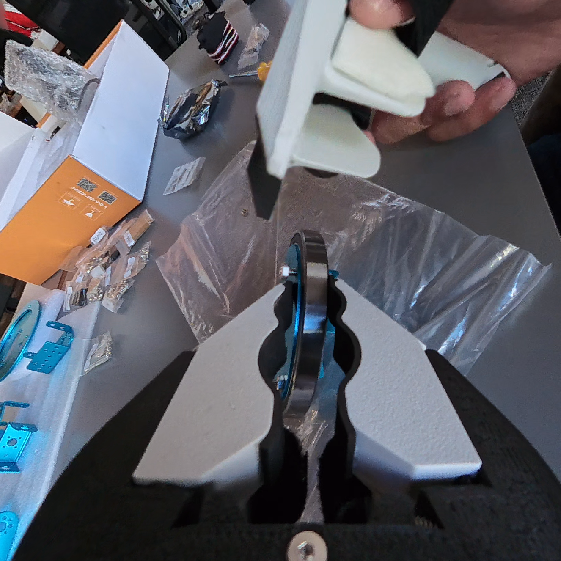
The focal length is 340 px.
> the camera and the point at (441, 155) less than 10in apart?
Yes.
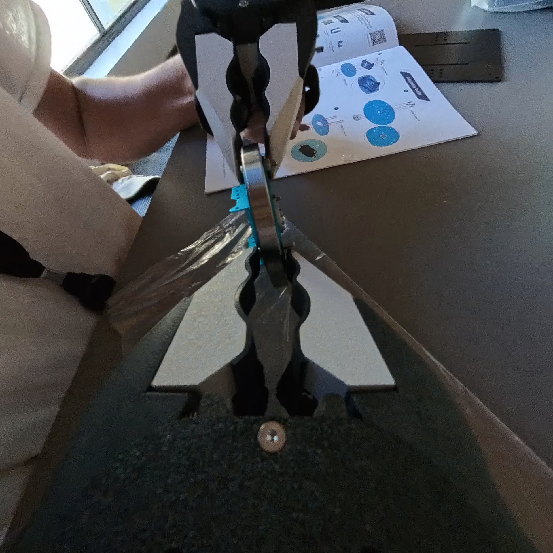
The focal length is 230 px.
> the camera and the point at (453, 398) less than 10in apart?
Yes.
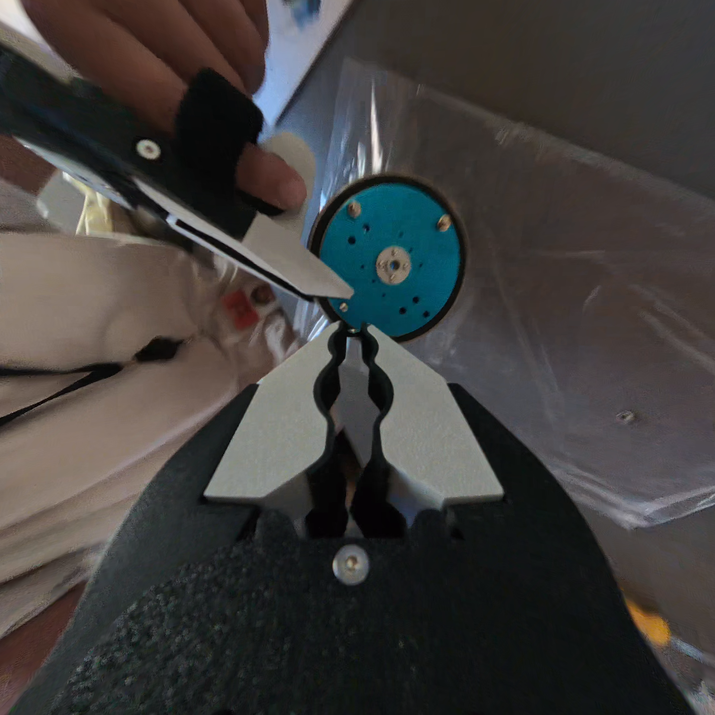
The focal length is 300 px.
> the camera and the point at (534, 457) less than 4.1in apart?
Yes.
